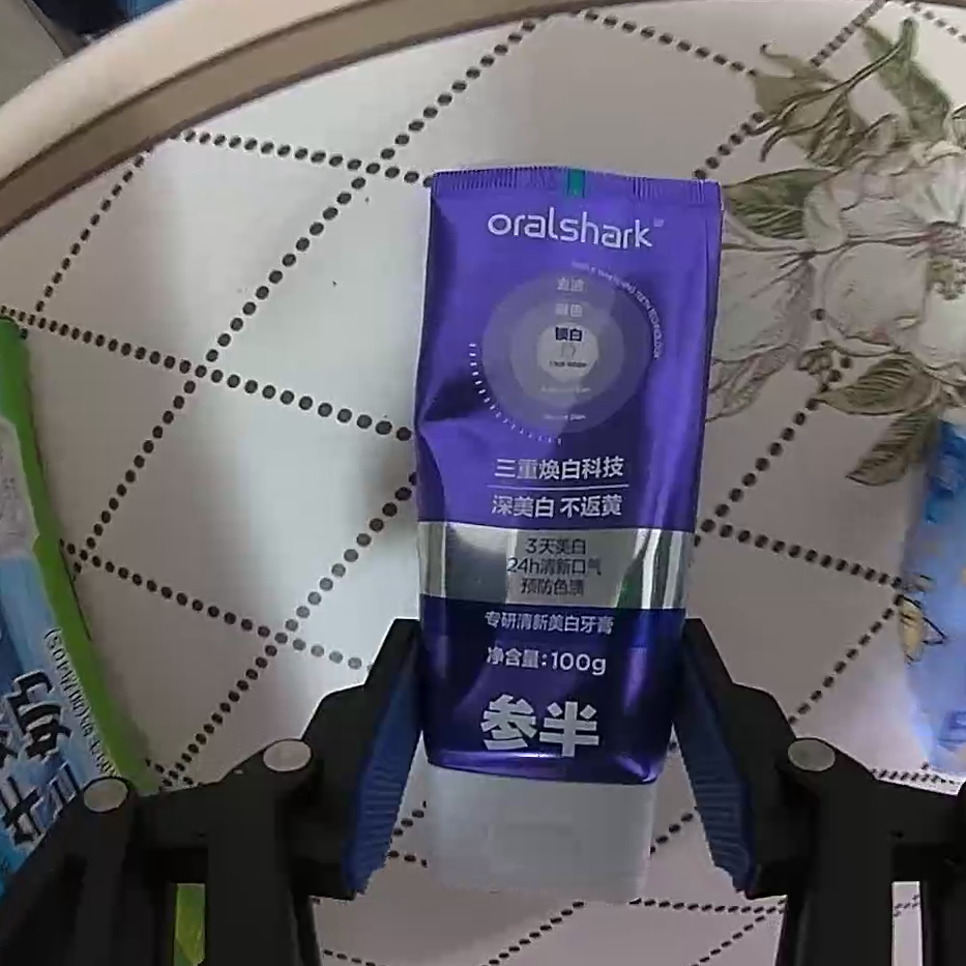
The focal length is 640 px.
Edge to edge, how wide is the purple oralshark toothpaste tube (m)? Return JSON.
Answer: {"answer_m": 0.044}
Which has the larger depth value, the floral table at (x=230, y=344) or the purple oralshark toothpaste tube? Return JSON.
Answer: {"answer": "floral table"}
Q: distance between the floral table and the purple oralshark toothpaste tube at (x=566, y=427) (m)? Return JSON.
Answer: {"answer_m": 0.073}
